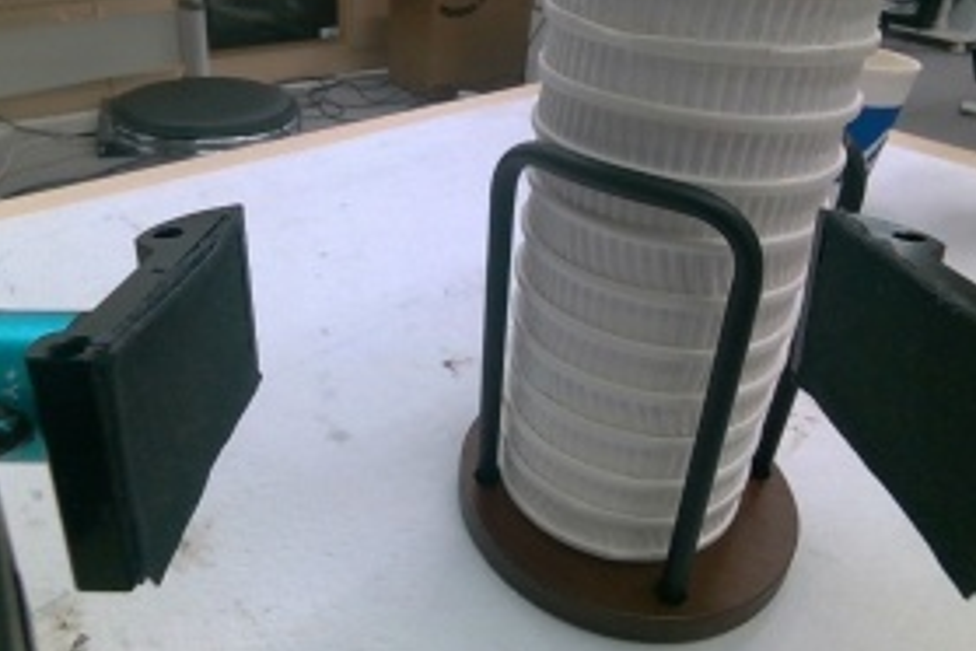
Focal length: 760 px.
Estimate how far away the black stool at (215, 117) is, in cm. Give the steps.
Actual size ≈ 31.1 cm
Edge pixels: (103, 117), (299, 117)
Size in the image = 299 - 103 = 196 px
Depth = focal length · actual size / size in the image = 760 · 31.1 / 196 = 120.6 cm
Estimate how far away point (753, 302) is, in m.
0.16
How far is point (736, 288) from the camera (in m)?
0.16
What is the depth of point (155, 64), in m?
2.03
